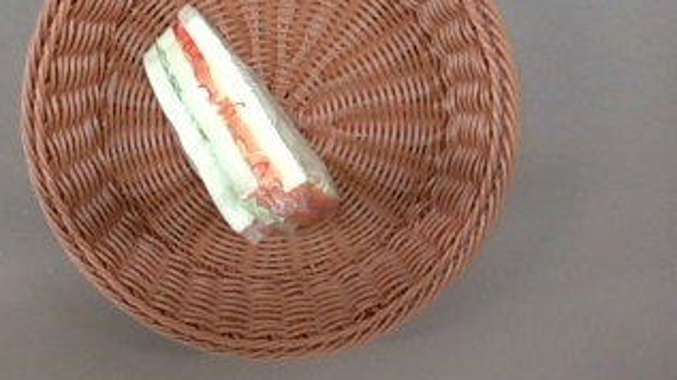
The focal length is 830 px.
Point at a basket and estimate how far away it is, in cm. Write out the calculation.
Location: (432, 227)
Endpoints: (22, 109), (517, 109)
Apparent size = 517 - 22 = 495 px
Real size ≈ 29.0 cm
Distance = focal length · real size / apparent size = 830 · 29.0 / 495 = 48.6 cm
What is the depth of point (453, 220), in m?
0.511
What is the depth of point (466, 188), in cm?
50.7
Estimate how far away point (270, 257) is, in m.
0.554
